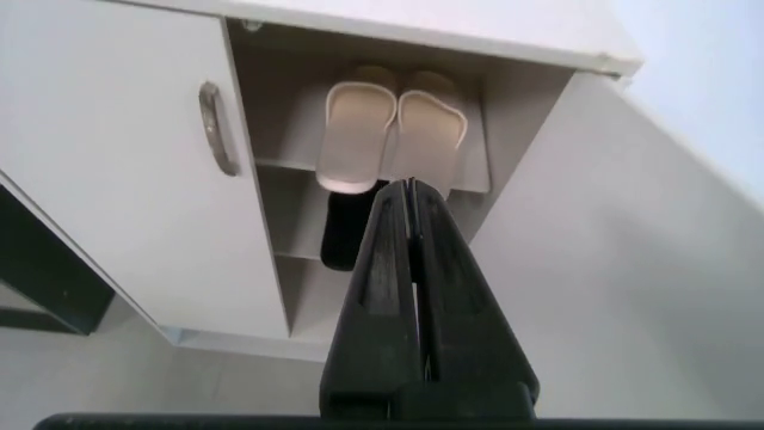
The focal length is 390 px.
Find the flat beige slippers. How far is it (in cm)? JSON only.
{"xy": [357, 126], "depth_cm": 55.6}
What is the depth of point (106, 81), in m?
0.371
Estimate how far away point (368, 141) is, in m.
0.545
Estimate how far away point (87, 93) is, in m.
0.382
